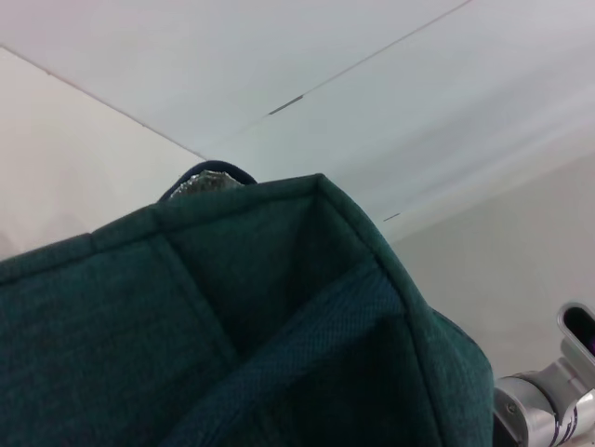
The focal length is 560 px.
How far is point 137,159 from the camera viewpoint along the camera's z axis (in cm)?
50.2

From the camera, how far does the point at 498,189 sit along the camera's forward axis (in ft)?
4.794

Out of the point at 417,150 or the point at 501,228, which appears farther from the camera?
the point at 501,228

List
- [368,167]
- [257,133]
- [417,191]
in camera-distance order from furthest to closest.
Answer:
[417,191] → [368,167] → [257,133]

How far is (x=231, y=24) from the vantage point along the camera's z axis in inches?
18.33

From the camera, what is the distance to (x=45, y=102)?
405 millimetres

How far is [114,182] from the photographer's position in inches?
17.64

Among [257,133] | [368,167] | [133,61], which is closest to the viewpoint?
[133,61]

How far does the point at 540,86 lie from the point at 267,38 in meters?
0.561

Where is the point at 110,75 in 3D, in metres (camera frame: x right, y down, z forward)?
(-0.148, -0.123, 0.465)

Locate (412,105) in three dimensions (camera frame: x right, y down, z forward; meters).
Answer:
(0.161, -0.161, 0.759)

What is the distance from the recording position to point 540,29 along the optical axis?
2.282 ft

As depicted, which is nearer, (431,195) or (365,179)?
(365,179)

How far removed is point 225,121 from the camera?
0.607 metres

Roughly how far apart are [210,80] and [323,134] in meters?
0.239

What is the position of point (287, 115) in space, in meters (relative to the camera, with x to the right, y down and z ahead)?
(-0.004, -0.126, 0.648)

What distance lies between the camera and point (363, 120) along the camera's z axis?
0.744m

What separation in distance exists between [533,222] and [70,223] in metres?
1.379

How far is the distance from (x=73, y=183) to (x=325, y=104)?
344mm

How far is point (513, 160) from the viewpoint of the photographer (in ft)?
4.102

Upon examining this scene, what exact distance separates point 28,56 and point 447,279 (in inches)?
51.08

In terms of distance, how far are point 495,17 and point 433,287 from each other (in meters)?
1.002

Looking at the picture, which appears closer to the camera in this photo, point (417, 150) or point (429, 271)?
point (417, 150)
